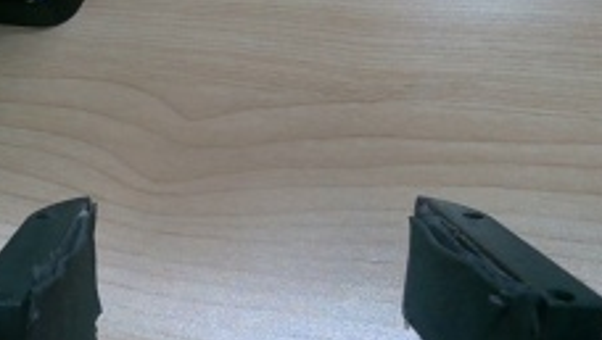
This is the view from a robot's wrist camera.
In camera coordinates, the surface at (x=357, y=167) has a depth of 17.6 cm.
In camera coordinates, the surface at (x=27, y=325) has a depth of 6.2 cm.
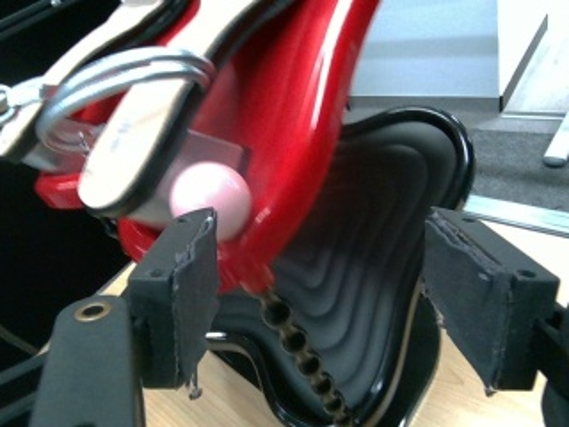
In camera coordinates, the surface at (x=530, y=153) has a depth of 142.9 cm.
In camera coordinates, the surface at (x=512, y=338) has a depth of 7.2 cm.
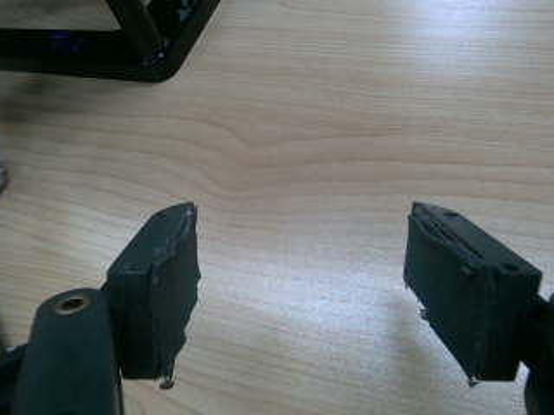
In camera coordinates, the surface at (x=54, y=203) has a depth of 18.9 cm.
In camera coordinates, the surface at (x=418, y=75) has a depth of 18.5 cm.
